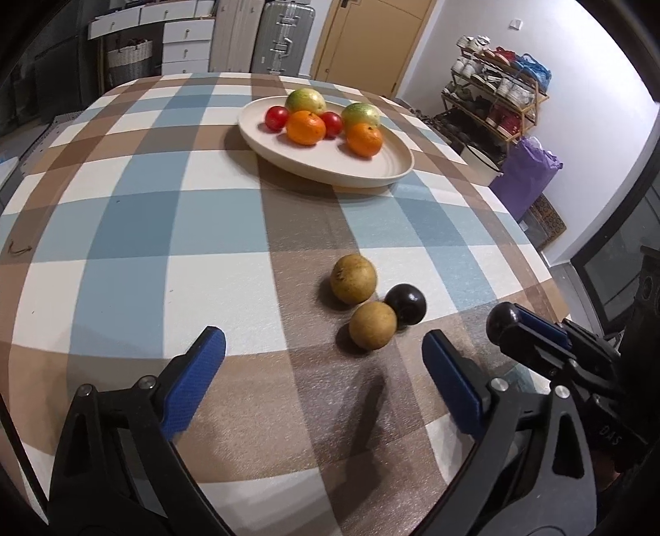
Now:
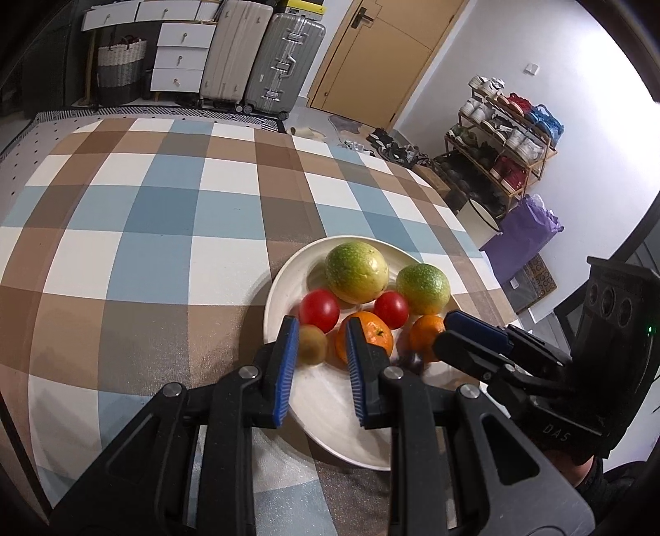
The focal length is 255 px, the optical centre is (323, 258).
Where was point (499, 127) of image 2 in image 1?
[489, 78]
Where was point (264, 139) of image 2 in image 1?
[257, 76]
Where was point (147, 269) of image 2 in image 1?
[179, 116]
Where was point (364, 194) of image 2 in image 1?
[331, 98]
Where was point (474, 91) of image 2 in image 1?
[463, 50]
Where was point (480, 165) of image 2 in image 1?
[477, 116]
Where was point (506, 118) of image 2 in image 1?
[496, 71]
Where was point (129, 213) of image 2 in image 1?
[168, 103]
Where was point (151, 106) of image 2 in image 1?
hidden
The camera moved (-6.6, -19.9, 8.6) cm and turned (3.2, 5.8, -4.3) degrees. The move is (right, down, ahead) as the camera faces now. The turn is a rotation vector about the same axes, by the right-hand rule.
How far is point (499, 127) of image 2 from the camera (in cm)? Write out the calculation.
In image 1: (489, 78)
Lens distortion: too large to triangulate
Depth ≈ 116.1 cm
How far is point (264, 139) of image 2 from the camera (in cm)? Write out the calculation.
In image 1: (257, 76)
Lens distortion: too large to triangulate
Depth ≈ 35.7 cm
